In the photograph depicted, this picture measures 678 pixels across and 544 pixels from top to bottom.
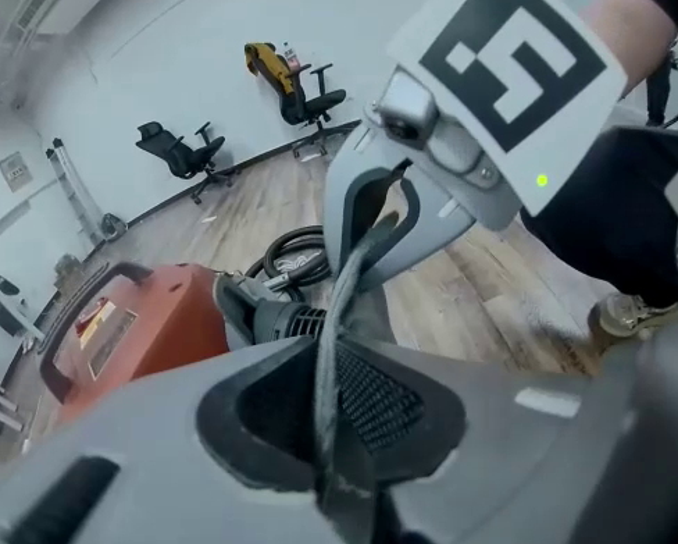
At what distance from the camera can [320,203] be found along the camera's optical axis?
1.061 meters

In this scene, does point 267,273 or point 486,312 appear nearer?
point 486,312

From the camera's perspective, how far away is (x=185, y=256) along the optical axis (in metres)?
1.114

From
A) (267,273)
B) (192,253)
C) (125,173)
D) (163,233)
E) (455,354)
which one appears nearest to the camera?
(455,354)

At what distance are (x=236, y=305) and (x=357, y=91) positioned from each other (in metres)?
2.625

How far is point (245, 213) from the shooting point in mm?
1273

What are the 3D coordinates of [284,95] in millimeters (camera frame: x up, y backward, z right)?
(1531, -1396, -460)

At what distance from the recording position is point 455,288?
0.546 metres

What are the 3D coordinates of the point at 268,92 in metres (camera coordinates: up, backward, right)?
(1.909, -1.670, -0.732)

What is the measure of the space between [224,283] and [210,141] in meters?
2.782

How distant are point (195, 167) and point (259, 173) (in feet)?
2.369

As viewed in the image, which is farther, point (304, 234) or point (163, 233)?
point (163, 233)

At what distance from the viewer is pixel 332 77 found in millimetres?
1660

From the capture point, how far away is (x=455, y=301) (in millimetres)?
525

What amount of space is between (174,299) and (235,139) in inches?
104.84

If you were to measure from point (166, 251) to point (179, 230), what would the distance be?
0.304m

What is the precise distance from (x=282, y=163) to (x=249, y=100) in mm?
888

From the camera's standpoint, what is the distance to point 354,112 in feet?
6.512

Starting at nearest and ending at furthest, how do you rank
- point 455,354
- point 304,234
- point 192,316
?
point 192,316 → point 455,354 → point 304,234

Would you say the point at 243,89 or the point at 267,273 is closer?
the point at 267,273

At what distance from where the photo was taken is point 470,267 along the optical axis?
22.42 inches

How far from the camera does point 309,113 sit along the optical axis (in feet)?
4.901

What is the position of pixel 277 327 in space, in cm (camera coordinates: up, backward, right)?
(-3.8, -13.8, -4.1)
